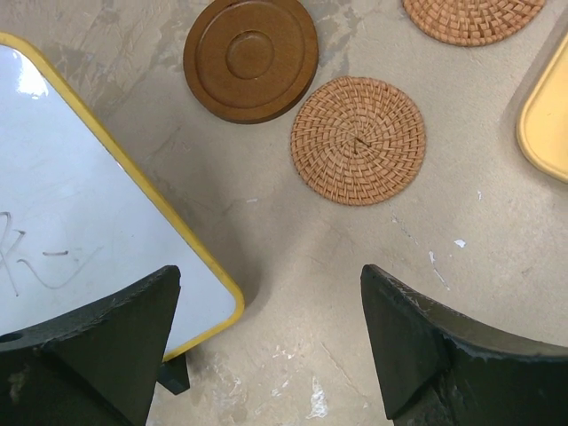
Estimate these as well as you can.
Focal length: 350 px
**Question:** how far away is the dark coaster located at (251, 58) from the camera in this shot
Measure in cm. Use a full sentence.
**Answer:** The depth of the dark coaster located at (251, 58) is 27.5 centimetres.

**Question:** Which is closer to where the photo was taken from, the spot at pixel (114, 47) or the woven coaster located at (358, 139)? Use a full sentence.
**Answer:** For the spot at pixel (114, 47) versus the woven coaster located at (358, 139), closer to the camera is the woven coaster located at (358, 139).

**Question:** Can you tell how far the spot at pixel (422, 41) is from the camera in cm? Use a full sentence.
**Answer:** The spot at pixel (422, 41) appears at a camera distance of 25.9 centimetres.

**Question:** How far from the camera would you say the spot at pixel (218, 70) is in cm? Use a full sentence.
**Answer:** Measured from the camera, the spot at pixel (218, 70) is 27.7 centimetres away.

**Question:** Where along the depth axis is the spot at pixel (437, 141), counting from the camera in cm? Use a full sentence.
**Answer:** The z-distance from the camera to the spot at pixel (437, 141) is 25.3 centimetres.

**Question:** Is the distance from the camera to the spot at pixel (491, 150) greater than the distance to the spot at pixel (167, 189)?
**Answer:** no

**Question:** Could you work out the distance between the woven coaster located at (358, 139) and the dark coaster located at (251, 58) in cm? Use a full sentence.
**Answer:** In the real scene, the woven coaster located at (358, 139) and the dark coaster located at (251, 58) are separated by 10.9 centimetres, point to point.

